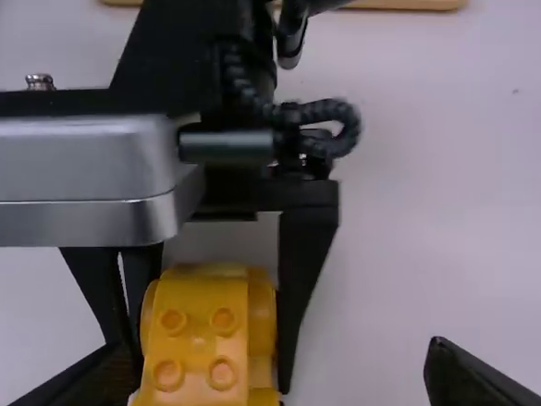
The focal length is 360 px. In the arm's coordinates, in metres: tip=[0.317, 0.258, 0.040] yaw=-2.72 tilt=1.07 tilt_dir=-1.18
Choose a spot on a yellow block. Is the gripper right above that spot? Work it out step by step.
Yellow block: at (208, 314)
Going straight down, the gripper lands at: (272, 392)
Gap right in the image: about -0.022 m
Gap up in the image: about 0.020 m
Image right, in the arm's axes = (cos(yaw), sin(yaw)) = (cos(-2.72), sin(-2.72)) = (-0.912, -0.409)
Image up, in the arm's axes = (-sin(yaw), cos(yaw)) = (0.409, -0.912)
Move = gap right * image right + gap up * image up = -0.022 * (-0.912, -0.409) + 0.020 * (0.409, -0.912) = (0.028, -0.009) m
New position = tip + move = (0.317, 0.258) + (0.028, -0.009) = (0.345, 0.249) m
Distance to move = sqrt(0.028^2 + (-0.009)^2) = 0.029 m
Lined up (within 0.02 m)? 0.029 >= 0.02, so no
